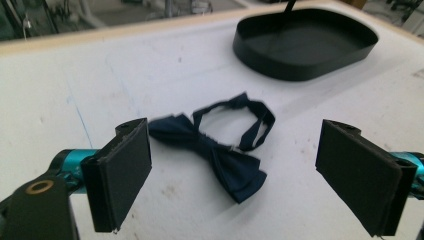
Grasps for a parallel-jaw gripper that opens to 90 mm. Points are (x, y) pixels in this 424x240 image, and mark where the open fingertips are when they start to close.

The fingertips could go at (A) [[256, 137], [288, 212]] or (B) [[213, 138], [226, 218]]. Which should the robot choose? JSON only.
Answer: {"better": "B", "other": "finger_hits_object"}

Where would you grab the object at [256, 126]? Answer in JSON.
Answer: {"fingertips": [[204, 174], [266, 162]]}

